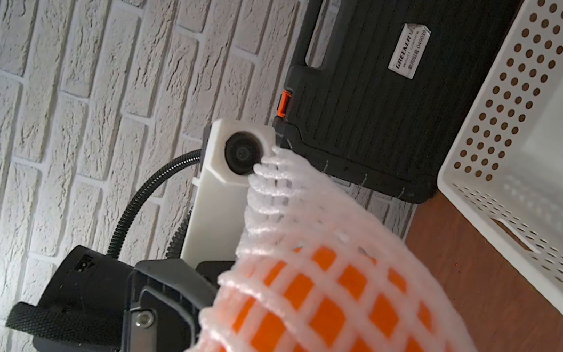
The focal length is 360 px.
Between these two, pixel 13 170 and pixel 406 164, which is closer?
pixel 406 164

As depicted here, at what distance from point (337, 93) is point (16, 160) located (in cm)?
52.4

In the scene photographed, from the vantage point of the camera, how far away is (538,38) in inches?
14.44

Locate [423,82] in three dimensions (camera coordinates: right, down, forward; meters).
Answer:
(0.211, -0.127, 0.522)

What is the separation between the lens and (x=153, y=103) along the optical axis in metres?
0.639

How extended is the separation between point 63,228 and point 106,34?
308 mm

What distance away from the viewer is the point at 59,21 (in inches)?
24.25

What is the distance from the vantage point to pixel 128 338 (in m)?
0.166

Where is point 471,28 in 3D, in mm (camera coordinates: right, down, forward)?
(272, -195, 504)

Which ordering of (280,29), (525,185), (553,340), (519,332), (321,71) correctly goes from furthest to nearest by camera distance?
(280,29), (321,71), (525,185), (519,332), (553,340)

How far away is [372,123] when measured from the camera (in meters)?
0.537

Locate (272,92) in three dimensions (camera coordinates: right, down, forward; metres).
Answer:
(-0.011, -0.134, 0.650)

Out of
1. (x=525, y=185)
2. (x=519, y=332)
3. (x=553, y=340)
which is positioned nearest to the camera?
(x=553, y=340)

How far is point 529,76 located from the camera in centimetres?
38.1

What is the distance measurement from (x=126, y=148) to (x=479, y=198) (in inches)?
21.64

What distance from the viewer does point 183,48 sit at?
633 millimetres

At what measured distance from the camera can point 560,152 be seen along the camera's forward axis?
0.349 metres

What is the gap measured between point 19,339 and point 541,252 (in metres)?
0.821

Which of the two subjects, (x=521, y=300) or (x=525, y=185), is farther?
(x=525, y=185)

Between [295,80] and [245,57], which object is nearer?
[295,80]

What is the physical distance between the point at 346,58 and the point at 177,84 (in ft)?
0.951

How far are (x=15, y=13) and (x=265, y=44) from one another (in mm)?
373

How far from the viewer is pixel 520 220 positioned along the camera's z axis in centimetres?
34.6
